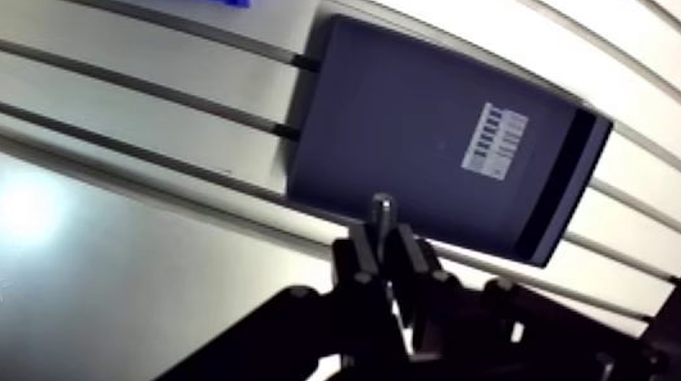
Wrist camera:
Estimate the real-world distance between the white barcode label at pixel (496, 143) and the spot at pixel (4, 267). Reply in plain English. 42.3 cm
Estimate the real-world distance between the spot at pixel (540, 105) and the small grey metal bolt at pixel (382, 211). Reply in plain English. 21.4 cm
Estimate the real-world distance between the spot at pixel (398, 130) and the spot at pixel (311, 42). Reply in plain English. 8.3 cm
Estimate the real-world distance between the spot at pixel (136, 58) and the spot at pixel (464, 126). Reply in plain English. 23.2 cm
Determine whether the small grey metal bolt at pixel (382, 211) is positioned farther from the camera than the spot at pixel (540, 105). Nope
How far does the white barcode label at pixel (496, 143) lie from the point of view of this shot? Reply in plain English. Maybe 34.0 cm.
